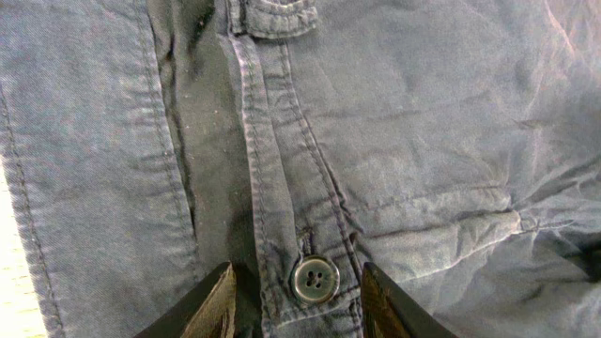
**What tool-frame translation puts the tip on the button at (315, 280)? In mm, please. Return JSON. Count right and up and forward as positive.**
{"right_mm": 6, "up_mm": -13, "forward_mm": 11}

